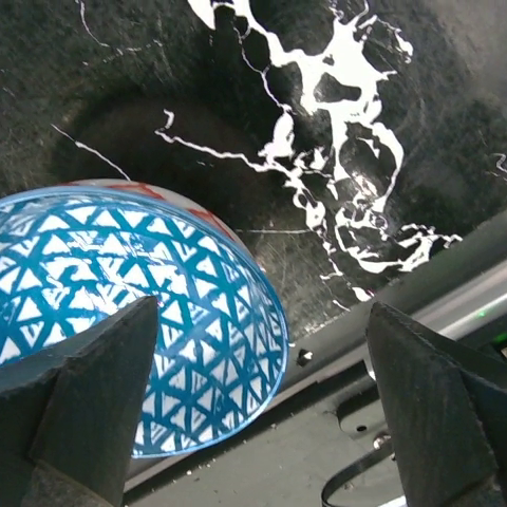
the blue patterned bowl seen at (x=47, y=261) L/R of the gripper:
left
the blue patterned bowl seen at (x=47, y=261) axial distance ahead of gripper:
0.9 in
